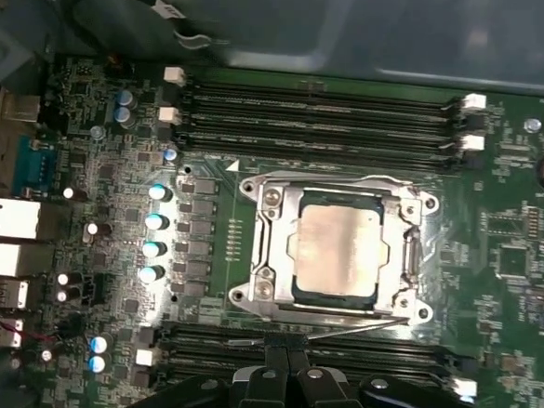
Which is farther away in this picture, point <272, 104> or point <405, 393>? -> My answer is point <272, 104>.
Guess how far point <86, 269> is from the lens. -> 7.4 inches, roughly.
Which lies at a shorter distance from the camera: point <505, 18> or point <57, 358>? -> Going with point <505, 18>.
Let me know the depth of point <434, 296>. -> Approximately 7.5 inches.
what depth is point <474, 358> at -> Looks like 7.4 inches.
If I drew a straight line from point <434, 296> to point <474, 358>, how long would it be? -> Straight line: 1.5 inches.
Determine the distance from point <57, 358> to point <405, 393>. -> My estimate is 6.7 inches.
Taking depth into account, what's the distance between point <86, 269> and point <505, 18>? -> approx 8.6 inches
